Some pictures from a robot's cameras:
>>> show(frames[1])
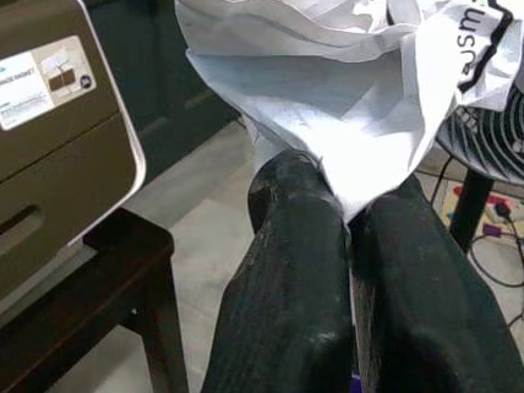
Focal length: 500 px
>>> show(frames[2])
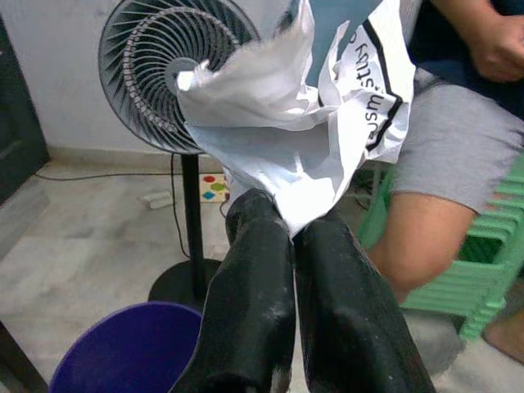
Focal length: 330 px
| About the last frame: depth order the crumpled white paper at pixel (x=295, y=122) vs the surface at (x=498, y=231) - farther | surface at (x=498, y=231) |
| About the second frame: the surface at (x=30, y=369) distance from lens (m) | 0.698 |
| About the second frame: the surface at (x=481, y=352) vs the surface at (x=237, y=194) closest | surface at (x=237, y=194) |
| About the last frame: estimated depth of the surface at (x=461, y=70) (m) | 0.582 |
